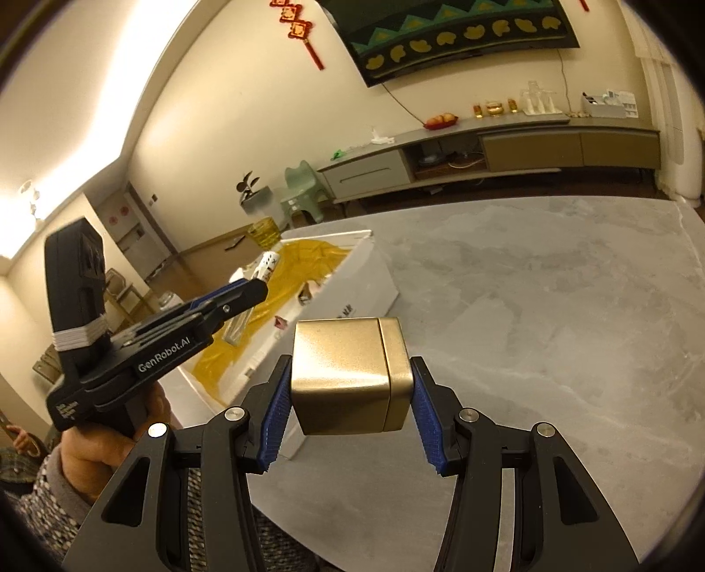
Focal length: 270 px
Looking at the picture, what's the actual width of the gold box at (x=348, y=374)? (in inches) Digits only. 2.0
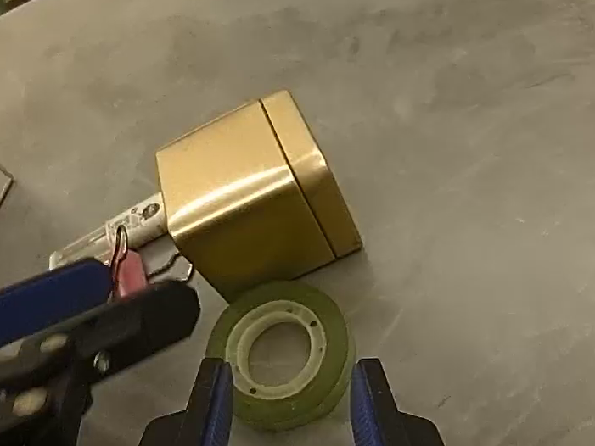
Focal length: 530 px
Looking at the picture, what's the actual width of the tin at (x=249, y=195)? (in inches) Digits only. 2.0
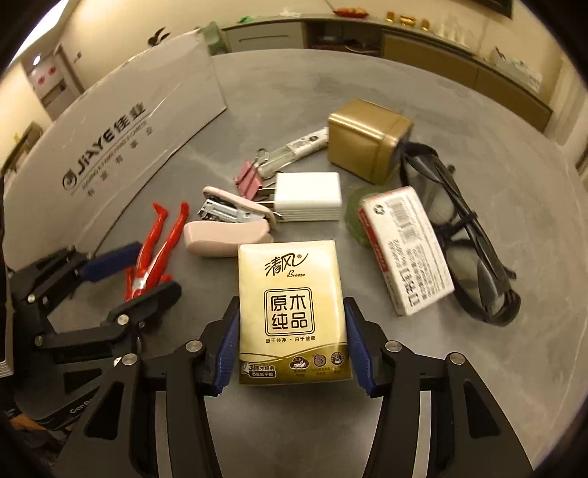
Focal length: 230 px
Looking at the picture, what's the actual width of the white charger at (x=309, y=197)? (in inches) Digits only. 1.6
